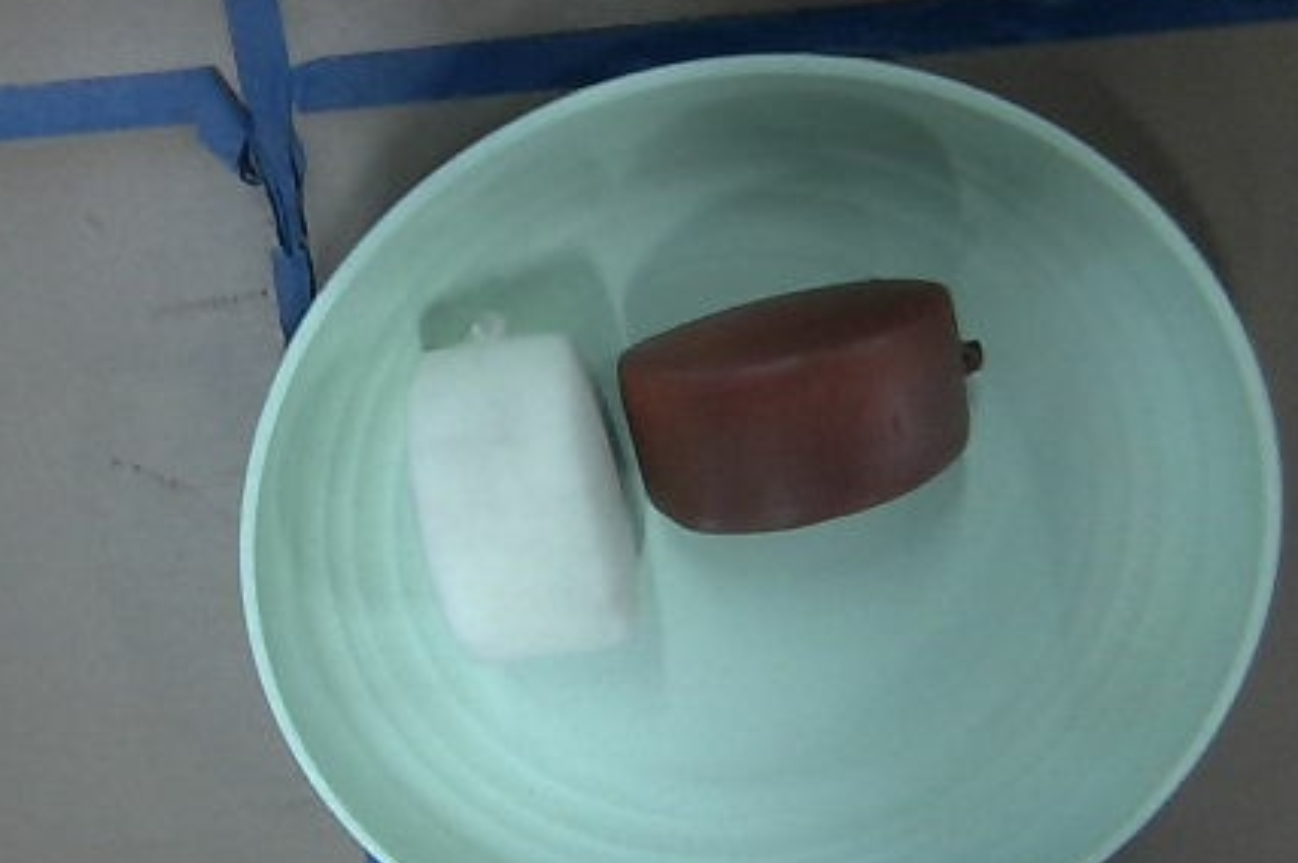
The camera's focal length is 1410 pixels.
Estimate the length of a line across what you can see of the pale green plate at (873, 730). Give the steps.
Physical size ≈ 19.4 cm
Edge pixels: (244, 524), (1278, 524)
Size in pixels = 1278 - 244 = 1034 px
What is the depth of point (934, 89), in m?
0.234
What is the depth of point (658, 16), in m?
0.252
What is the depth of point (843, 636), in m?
0.298
